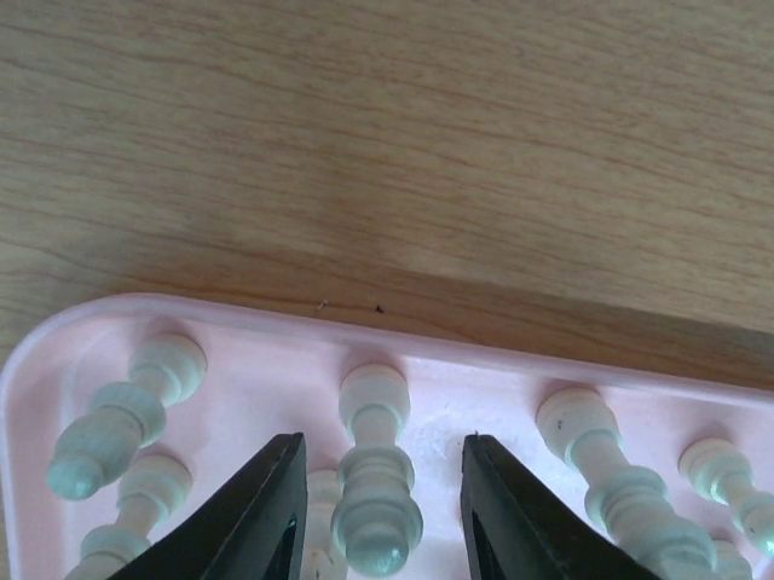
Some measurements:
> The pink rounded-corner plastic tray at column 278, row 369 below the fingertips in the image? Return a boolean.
False
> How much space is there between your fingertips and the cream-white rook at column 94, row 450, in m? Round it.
0.05 metres
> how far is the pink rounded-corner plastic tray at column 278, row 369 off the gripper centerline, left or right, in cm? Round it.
Left: 3 centimetres
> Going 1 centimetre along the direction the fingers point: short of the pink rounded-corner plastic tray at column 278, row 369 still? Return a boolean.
True
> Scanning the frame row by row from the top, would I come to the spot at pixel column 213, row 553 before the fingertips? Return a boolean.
False
